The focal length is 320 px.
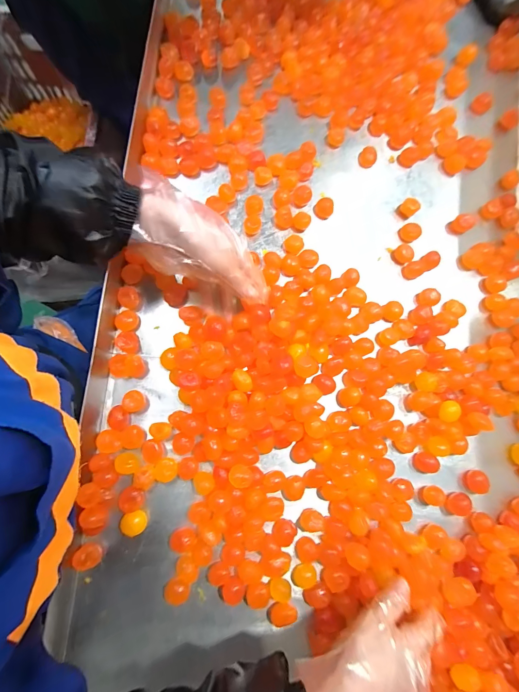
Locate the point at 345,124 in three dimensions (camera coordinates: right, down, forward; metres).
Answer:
(0.124, -0.320, 0.464)

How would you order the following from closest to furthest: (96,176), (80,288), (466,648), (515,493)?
(96,176) → (466,648) → (515,493) → (80,288)

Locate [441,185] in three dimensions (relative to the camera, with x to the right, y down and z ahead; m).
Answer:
(0.265, -0.233, 0.466)

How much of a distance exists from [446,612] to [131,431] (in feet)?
1.307

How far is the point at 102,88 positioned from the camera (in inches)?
22.79

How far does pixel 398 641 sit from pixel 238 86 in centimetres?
67.6

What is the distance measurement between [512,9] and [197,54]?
18.97 inches

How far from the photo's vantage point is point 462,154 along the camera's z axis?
457 mm

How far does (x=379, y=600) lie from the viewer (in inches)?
12.11

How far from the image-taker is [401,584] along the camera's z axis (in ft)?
1.066

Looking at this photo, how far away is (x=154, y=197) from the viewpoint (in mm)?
297

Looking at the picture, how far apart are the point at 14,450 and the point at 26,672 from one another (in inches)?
5.67

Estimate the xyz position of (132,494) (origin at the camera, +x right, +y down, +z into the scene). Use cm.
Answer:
(-14.0, 16.3, 35.2)

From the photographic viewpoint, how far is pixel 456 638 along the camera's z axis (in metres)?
0.332

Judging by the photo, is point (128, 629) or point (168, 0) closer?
point (128, 629)

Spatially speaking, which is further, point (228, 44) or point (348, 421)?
point (228, 44)

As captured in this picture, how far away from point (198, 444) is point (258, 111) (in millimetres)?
465

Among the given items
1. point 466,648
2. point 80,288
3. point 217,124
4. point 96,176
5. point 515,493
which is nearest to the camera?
point 96,176

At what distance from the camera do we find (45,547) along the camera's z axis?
0.224 m

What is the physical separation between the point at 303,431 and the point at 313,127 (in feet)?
1.400

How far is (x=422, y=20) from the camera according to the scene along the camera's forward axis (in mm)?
487

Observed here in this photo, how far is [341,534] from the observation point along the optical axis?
1.166ft

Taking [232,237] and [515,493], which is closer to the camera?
[232,237]
